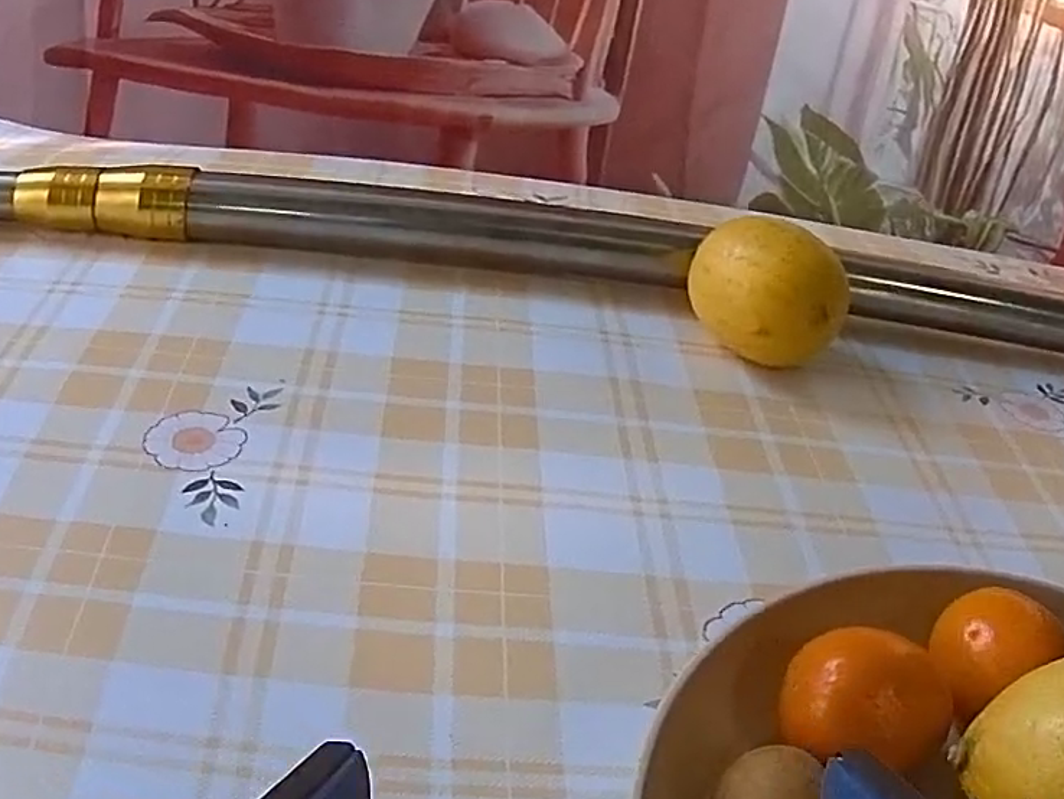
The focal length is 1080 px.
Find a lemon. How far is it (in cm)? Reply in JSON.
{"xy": [766, 286], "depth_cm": 37.0}
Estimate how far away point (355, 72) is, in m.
0.77
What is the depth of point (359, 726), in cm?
23.3
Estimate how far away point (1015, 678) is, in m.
0.23
